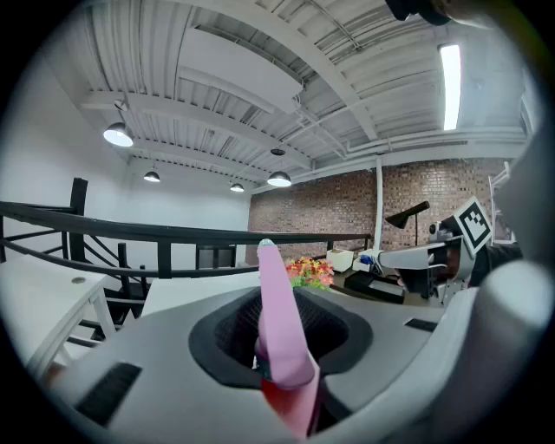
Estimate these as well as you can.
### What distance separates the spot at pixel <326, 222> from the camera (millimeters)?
about 3354 mm

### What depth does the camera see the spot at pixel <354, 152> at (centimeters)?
about 254.8 cm

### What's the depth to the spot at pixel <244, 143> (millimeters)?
about 3086 mm

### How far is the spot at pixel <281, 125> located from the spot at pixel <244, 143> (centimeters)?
about 118.2 cm

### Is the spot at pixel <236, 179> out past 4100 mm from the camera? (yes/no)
yes

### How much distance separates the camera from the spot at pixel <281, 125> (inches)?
about 93.0 in

